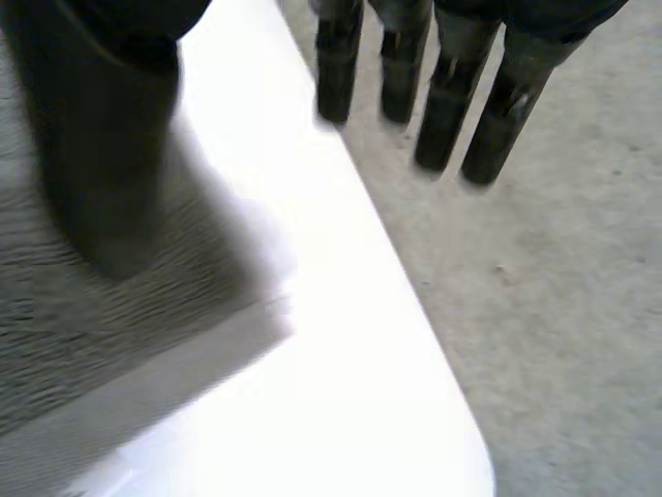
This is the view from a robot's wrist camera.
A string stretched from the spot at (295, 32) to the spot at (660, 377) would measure 24.1 in.
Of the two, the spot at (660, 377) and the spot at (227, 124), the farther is the spot at (660, 377).
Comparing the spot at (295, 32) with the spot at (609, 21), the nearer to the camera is the spot at (609, 21).
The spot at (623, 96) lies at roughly 16.7 in from the camera.
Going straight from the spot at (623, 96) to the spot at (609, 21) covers 3.1 in.
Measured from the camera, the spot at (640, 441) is 18.5 in away.
